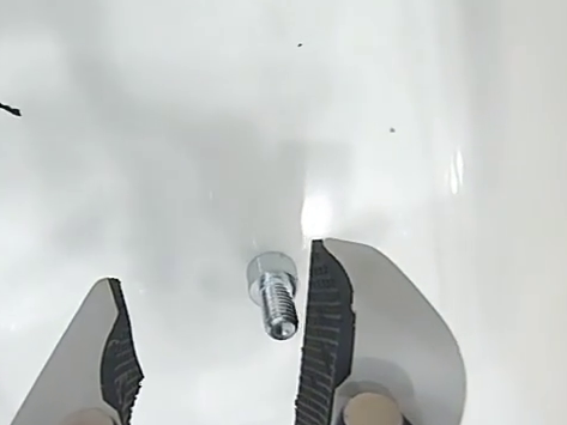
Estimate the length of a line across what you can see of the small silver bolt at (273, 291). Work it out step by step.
Real size ≈ 2.1 cm
Edges: (273, 252), (273, 338)
Apparent size = 338 − 252 = 86 px
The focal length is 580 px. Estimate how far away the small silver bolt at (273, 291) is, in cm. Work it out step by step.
Distance = focal length × real size / apparent size = 580 × 2.1 / 86 = 14.2 cm
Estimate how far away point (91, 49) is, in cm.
10.6
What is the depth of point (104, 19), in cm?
10.3
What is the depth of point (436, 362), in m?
0.095
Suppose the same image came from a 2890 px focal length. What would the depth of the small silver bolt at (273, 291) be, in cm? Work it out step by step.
Distance = focal length × real size / apparent size = 2890 × 2.1 / 86 = 70.6 cm
